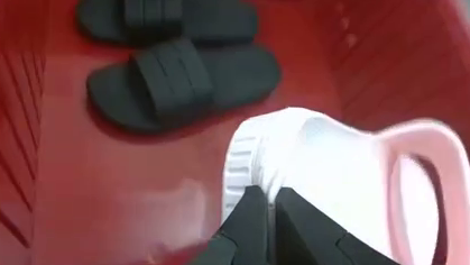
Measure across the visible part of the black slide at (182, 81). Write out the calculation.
True size ≈ 9.5 cm
Endpoints: (169, 41), (196, 119)
Apparent size = √((196 - 169)² + (119 - 41)²) = 83 px
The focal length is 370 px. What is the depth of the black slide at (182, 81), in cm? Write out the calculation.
Distance = focal length × true size / apparent size = 370 × 9.5 / 83 = 42.3 cm
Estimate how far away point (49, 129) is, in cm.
38.1
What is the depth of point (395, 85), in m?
0.43
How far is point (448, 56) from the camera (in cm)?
36.7
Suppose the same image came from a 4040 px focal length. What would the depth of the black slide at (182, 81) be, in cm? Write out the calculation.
Distance = focal length × true size / apparent size = 4040 × 9.5 / 83 = 462.4 cm
